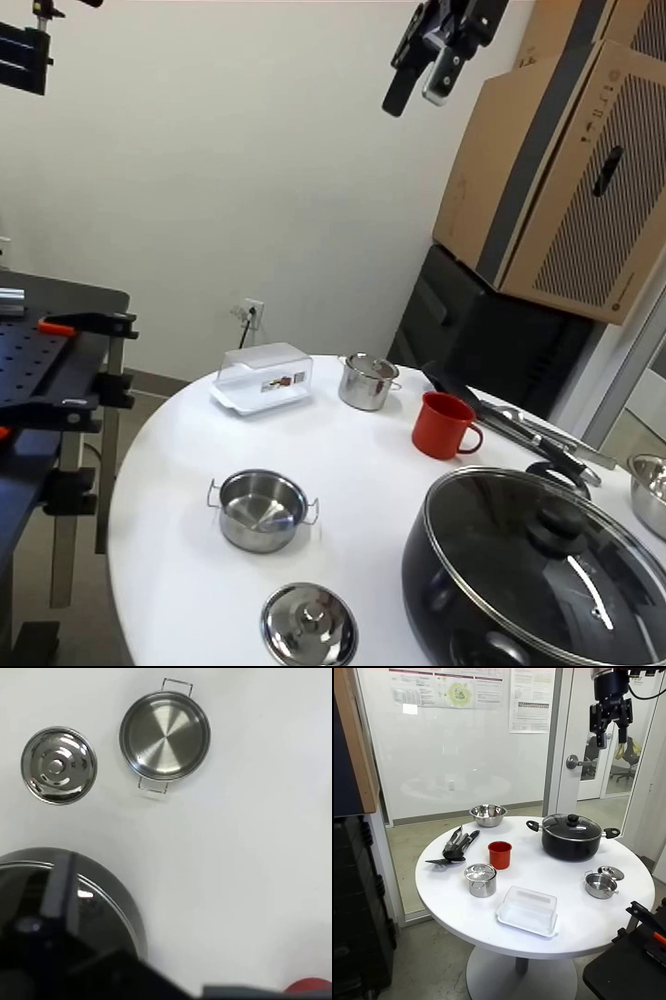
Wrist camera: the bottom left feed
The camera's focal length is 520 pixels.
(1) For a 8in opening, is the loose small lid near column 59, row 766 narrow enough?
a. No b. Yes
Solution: b. Yes
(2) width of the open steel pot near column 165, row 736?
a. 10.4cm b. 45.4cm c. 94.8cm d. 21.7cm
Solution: a. 10.4cm
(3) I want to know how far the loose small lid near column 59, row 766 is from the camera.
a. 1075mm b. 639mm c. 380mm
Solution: b. 639mm
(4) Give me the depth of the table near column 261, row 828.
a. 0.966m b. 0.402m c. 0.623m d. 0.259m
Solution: c. 0.623m
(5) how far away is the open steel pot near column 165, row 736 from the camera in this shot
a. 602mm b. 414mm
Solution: a. 602mm
